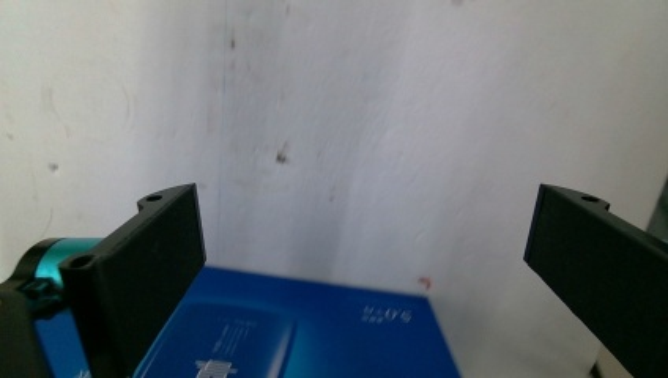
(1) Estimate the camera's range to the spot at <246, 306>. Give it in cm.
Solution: 20.5
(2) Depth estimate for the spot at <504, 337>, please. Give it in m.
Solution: 0.250
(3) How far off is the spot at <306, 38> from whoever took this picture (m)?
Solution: 0.207
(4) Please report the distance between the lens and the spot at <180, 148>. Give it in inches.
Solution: 8.8
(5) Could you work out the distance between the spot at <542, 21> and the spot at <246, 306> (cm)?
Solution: 24.8
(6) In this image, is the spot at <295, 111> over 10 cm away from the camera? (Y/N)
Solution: Y
